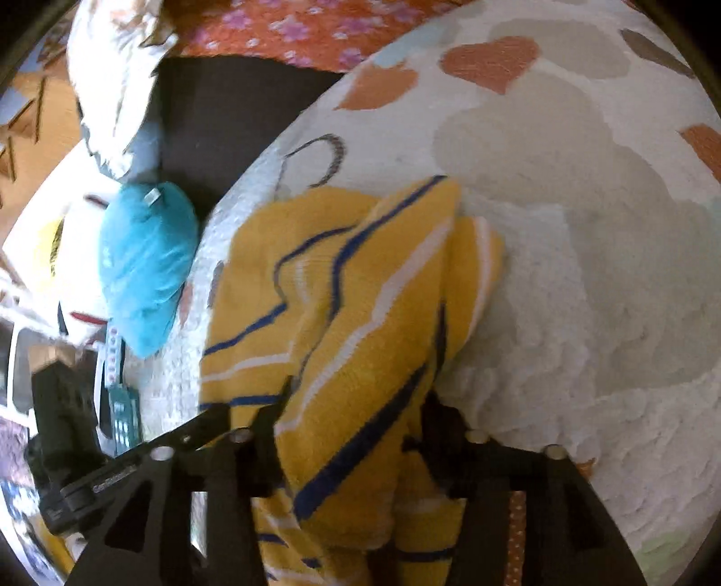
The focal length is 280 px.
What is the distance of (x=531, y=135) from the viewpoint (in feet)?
0.365

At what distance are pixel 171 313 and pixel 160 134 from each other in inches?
13.62

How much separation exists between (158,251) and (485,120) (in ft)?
1.633

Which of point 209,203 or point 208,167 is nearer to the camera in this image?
point 208,167

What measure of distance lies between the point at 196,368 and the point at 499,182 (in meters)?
0.438

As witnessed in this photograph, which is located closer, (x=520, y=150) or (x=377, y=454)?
(x=377, y=454)

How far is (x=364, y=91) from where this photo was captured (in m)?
0.222

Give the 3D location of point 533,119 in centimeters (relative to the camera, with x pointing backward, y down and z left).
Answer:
(-11.0, -11.4, -10.6)

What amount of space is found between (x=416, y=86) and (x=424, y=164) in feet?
0.323

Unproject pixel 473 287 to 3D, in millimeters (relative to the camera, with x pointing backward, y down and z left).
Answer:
(-103, -9, -47)

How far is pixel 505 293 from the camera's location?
0.384ft

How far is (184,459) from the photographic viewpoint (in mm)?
65

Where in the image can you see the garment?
[360, 293]

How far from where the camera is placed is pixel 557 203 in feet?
0.337

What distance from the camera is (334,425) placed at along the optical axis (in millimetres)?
74

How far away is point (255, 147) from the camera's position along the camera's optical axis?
36.7cm

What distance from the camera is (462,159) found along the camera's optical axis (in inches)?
5.54

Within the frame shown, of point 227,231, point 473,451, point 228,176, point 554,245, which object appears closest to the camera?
point 473,451
